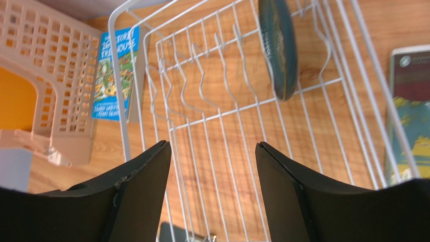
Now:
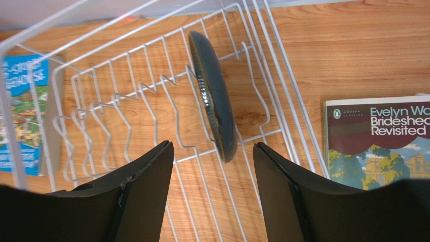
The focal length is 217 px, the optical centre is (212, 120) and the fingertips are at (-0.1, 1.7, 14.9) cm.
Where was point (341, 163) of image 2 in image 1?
[406, 110]
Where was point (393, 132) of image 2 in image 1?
out of view
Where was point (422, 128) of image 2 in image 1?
out of view
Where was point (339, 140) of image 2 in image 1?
[406, 88]
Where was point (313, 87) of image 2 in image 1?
[380, 41]
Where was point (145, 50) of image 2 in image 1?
[218, 16]
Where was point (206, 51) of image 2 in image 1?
out of view
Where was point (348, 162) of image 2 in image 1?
[415, 109]
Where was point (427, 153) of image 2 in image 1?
out of view
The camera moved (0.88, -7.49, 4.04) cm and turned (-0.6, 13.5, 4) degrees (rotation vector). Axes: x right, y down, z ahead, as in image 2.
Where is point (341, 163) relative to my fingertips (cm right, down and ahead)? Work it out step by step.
Same point in image 1: (406, 110)
Lens distortion: small
Corrected for the turn = (406, 110) rotated by (0.6, -13.5, -4) degrees = (328, 100)
Disparity in y = 100 - 163 = -63 px
Pixels from centre = 100 - 120 = -20 px
Depth = (focal length · move down - pixels from centre · move ahead) / disparity = (217 · (-7.49) - (-20) · 4.04) / (-63) = (-1625.33 - (-80.8)) / (-63) = -1544.53 / (-63) = 24.5 cm
Right of the camera ≈ 14.7 cm
Down from the camera ≈ 5.0 cm
Offset = (right, down, depth) - fingertips = (14.7, 5.0, 24.5) - (-0.1, 1.7, 14.9) = (14.8, 3.3, 9.6) cm
Between the fingers? no
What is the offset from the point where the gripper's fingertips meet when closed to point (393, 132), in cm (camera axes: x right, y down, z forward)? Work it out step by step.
Same point in image 1: out of view, so can't triangulate
Depth ≈ 23.0 cm
Right of the camera ≈ 19.4 cm
Down from the camera ≈ 1.4 cm
Offset = (right, down, depth) - fingertips = (19.4, 1.4, 23.0) - (-0.1, 1.7, 14.9) = (19.5, -0.3, 8.1) cm
Between the fingers? no
